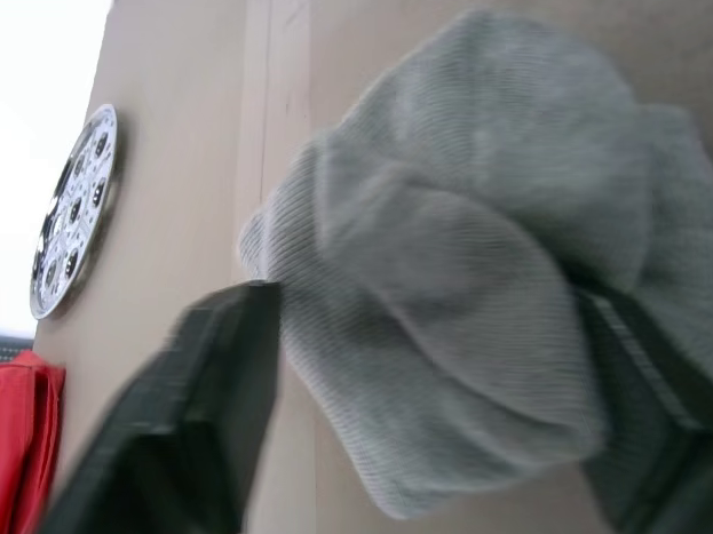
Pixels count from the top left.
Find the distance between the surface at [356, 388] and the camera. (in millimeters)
102 millimeters
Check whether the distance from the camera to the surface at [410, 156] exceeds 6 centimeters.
yes
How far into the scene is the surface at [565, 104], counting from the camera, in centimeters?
9.0 centimeters
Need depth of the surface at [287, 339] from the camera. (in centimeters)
11.1 centimeters
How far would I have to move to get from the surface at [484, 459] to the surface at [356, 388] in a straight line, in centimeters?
3.1 centimeters
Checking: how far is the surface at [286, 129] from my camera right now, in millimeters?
228 millimeters
